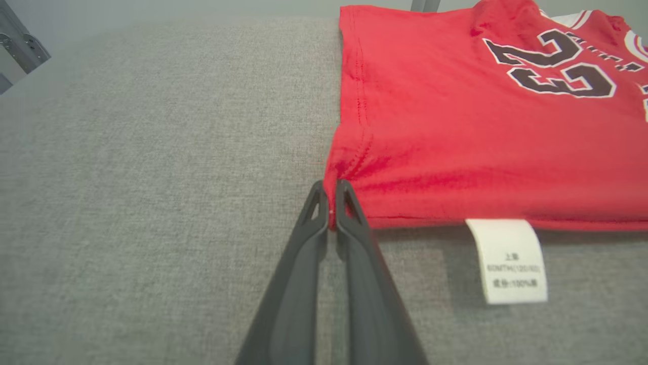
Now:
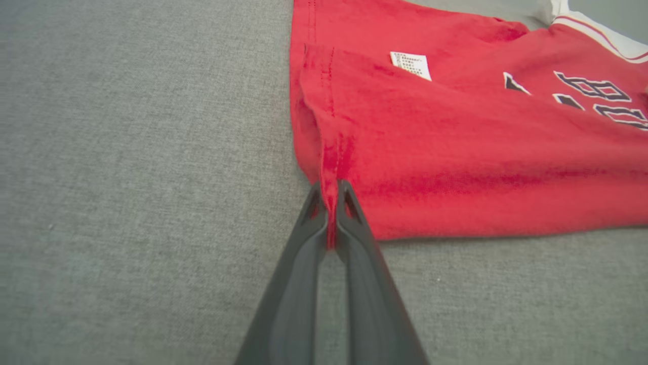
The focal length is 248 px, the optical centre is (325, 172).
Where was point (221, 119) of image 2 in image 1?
[205, 328]
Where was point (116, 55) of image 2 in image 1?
[76, 231]
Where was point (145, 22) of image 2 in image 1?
[111, 168]
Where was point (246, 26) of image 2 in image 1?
[229, 154]
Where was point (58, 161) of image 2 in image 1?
out of view
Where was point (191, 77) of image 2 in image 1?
[164, 257]
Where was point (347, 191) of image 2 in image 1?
on the gripper
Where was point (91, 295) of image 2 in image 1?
out of view
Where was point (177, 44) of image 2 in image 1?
[148, 201]
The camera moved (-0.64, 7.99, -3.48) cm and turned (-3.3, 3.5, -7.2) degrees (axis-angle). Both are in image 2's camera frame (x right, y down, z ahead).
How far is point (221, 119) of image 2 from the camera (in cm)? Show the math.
Same point in image 1: (205, 328)
Lens distortion: small
With the camera's turn undone = (205, 328) rotated by (3.3, -3.5, 7.2) degrees = (172, 297)
Disparity in y = 297 − 119 = 178 px
Pixels from centre = 297 − 172 = 125 px
Depth = (focal length × move down − pixels from centre × move ahead) ÷ disparity = (248 × 7.99 − 125 × (-3.48)) ÷ 178 = (1981.52 − (-435)) ÷ 178 = 2416.52 ÷ 178 = 13.6 cm
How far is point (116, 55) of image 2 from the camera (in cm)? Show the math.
Same point in image 1: (76, 231)
Lens distortion: too large to triangulate
Estimated depth ≈ 14.8 cm
